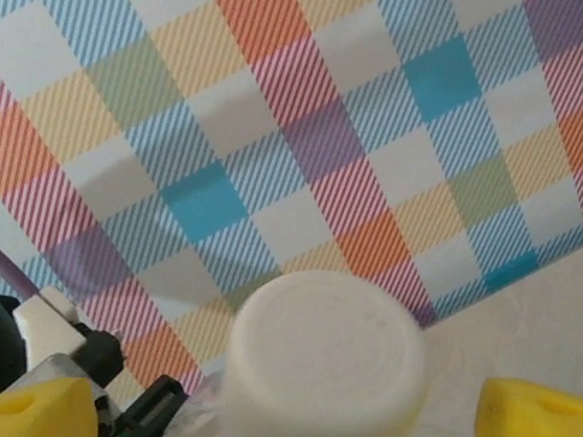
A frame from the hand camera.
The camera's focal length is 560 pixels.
<question>Quick one: the white cap at (323,376) or the spot at pixel (462,287), which is farther out from the camera?</question>
<answer>The spot at pixel (462,287).</answer>
<question>what depth is the spot at pixel (268,6) at</question>
<answer>~64.8 cm.</answer>
<question>Do you think the spot at pixel (365,232) or the spot at pixel (486,433) is closer to the camera?</question>
<answer>The spot at pixel (486,433).</answer>
